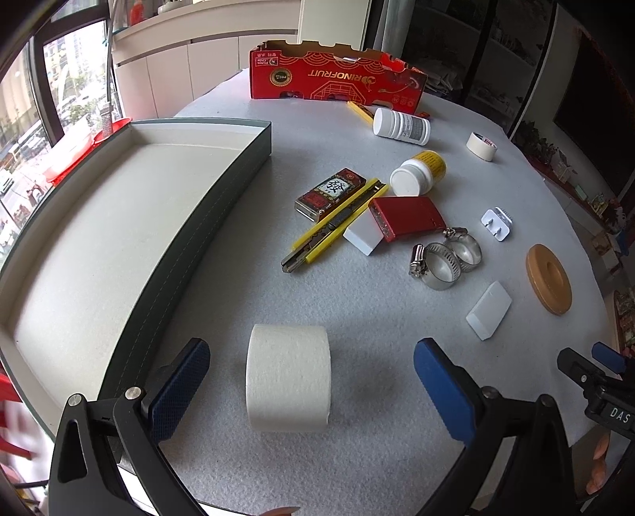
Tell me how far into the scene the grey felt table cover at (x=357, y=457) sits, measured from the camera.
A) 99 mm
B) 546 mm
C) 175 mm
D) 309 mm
A
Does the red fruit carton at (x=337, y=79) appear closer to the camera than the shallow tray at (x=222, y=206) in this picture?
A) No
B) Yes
A
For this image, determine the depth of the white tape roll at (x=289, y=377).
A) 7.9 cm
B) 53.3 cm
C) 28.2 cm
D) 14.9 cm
A
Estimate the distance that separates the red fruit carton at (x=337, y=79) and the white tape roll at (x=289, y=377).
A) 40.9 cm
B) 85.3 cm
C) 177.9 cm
A
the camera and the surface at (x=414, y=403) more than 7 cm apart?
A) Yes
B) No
A
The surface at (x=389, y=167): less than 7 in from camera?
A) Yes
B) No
B
